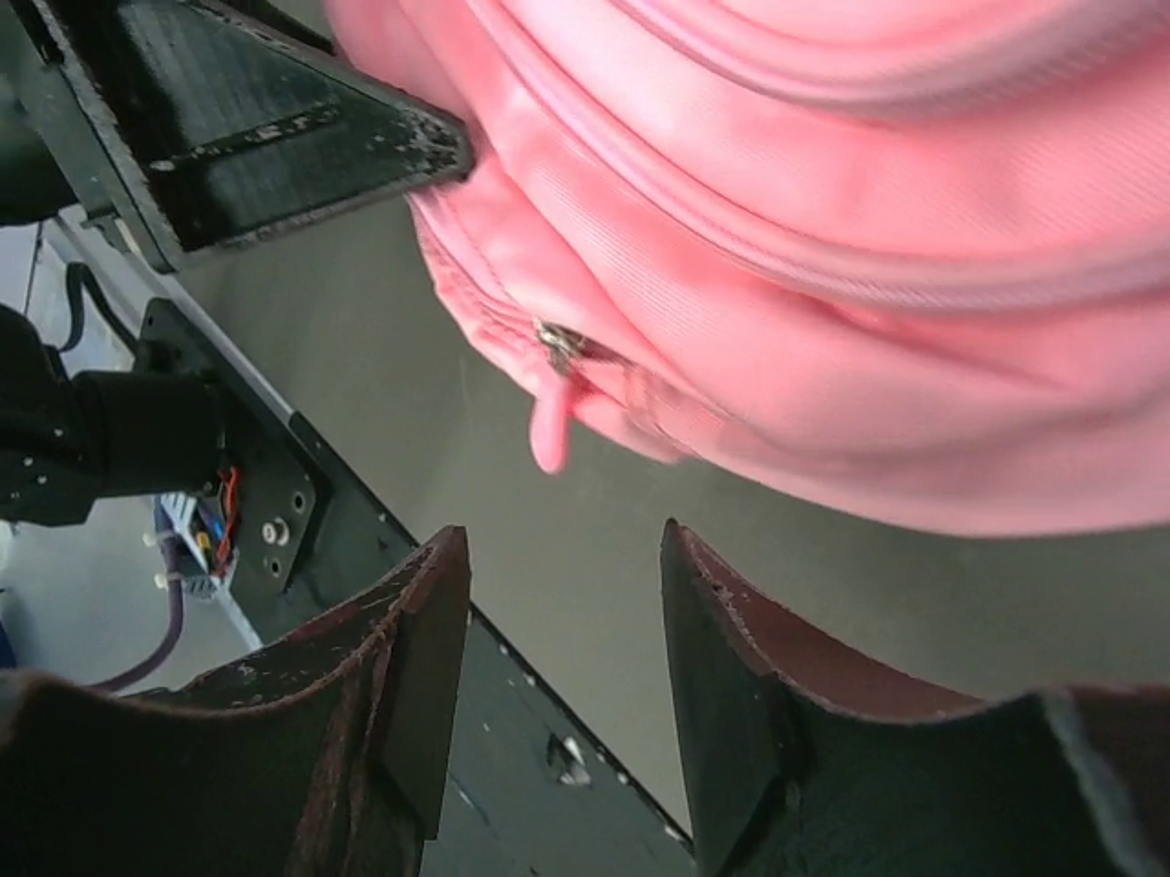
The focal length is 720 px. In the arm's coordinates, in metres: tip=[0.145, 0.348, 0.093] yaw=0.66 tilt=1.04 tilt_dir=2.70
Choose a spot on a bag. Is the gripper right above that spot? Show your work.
Bag: at (838, 251)
Going straight down, the gripper lands at: (736, 514)
Gap right in the picture ≈ 0.059 m
Gap up in the picture ≈ 0.049 m
Picture right, in the arm's axes = (cos(yaw), sin(yaw)) = (cos(0.66), sin(0.66)) = (0.790, 0.613)
Picture up, in the arm's axes = (-sin(yaw), cos(yaw)) = (-0.613, 0.790)
Move = gap right * picture right + gap up * picture up = 0.059 * (0.790, 0.613) + 0.049 * (-0.613, 0.790) = (0.017, 0.075) m
Goal = tip + move = (0.145, 0.348) + (0.017, 0.075) = (0.162, 0.423) m
Length of the move = sqrt(0.017^2 + 0.075^2) = 0.077 m
Lined up (within 0.02 m)? 0.077 >= 0.02, so no
